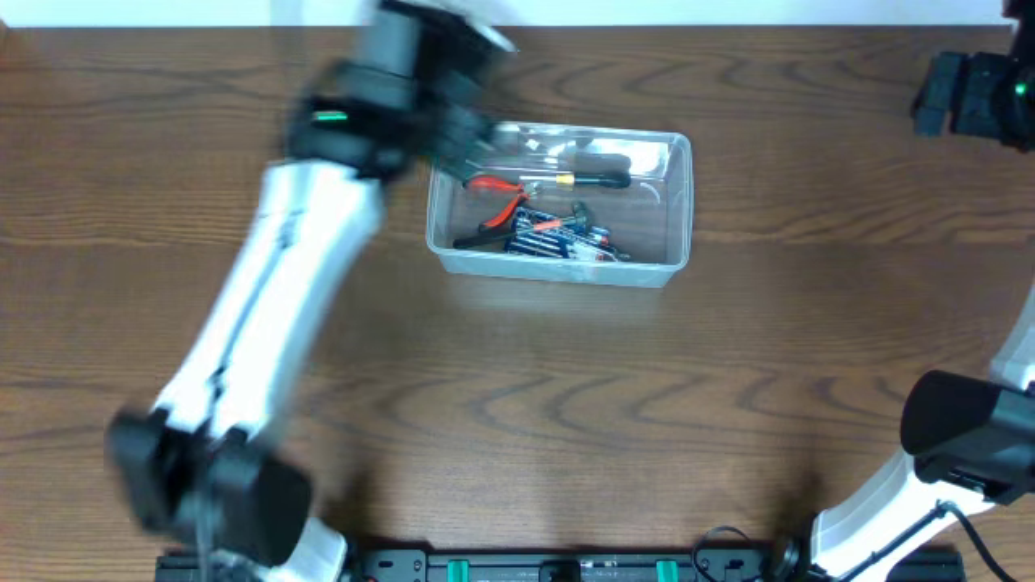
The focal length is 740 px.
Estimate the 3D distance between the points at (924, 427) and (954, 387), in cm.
4.1
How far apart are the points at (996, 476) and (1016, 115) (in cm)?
27.5
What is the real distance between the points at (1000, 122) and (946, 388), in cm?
24.7
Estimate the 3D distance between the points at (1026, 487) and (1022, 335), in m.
0.11
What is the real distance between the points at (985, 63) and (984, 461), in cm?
32.1
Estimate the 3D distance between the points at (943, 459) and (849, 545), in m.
0.17
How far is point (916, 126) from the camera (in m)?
0.63
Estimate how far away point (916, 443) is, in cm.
50.7
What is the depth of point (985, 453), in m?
0.46
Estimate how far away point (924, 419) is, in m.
0.51
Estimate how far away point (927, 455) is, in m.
0.49
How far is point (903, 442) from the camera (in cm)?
52.9
